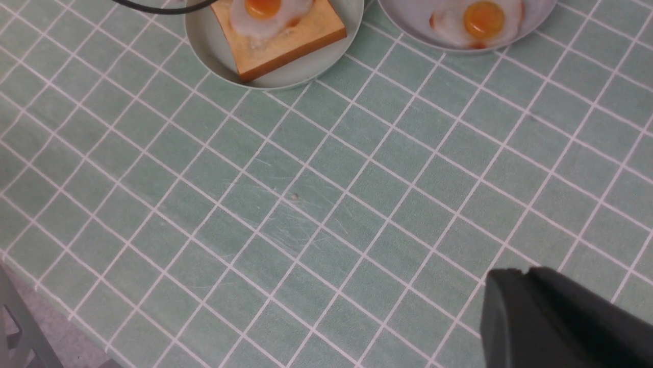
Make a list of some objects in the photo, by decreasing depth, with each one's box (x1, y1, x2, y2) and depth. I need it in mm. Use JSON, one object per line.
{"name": "round plate", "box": [185, 0, 364, 90], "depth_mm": 502}
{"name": "bread slice", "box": [211, 0, 347, 82], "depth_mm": 471}
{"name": "fried egg", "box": [430, 0, 524, 49], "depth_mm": 467}

